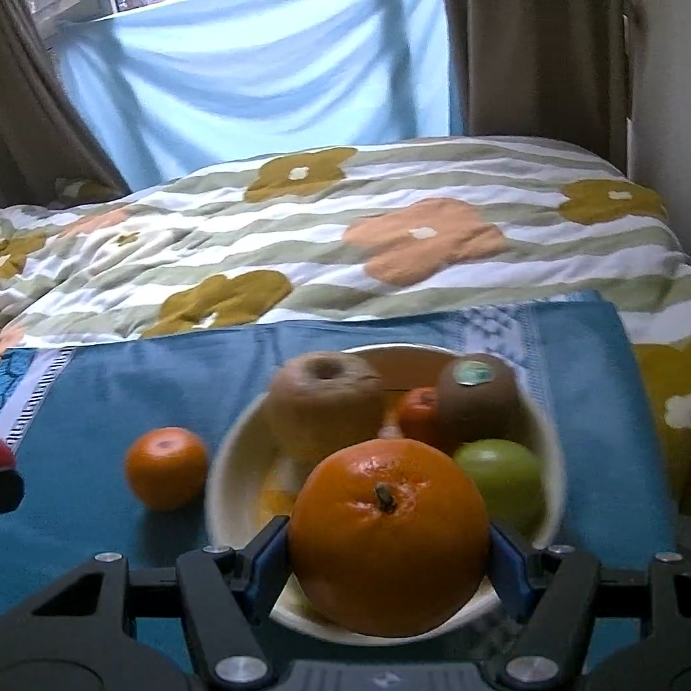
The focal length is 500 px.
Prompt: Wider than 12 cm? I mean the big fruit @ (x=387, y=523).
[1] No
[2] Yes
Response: [1] No

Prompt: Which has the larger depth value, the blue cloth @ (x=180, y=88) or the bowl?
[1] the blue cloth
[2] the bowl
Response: [1] the blue cloth

